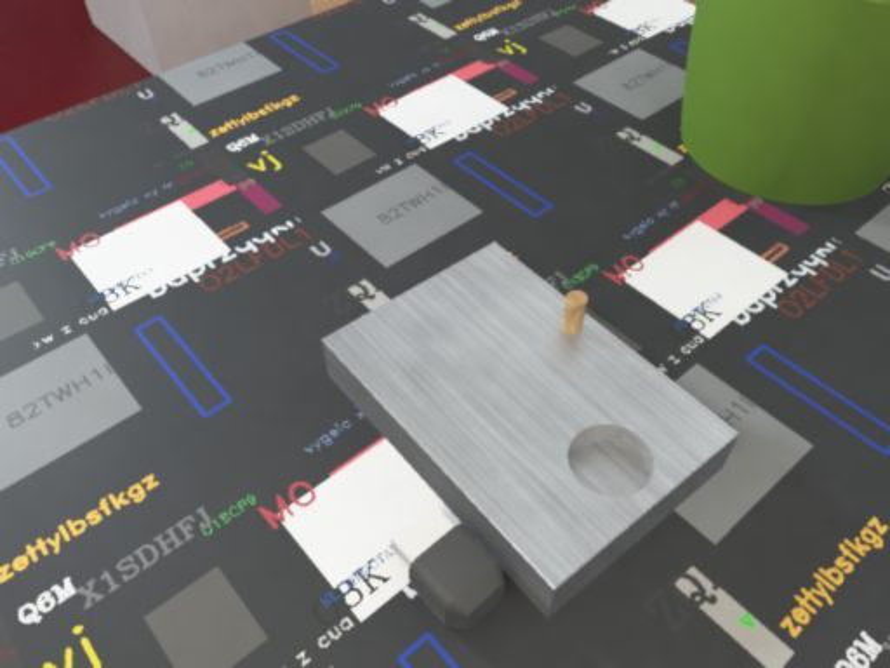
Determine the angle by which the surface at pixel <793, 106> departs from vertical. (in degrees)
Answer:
approximately 4 degrees
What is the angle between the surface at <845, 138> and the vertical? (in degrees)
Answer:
approximately 6 degrees
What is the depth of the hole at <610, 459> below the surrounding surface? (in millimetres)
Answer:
approximately 12 mm
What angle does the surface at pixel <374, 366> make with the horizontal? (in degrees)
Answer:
approximately 0 degrees
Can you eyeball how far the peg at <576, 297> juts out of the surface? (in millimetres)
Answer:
approximately 17 mm
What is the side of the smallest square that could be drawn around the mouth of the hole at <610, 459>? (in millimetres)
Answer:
approximately 30 mm
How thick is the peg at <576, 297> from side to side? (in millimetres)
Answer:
approximately 8 mm
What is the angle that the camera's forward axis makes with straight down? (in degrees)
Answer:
approximately 42 degrees
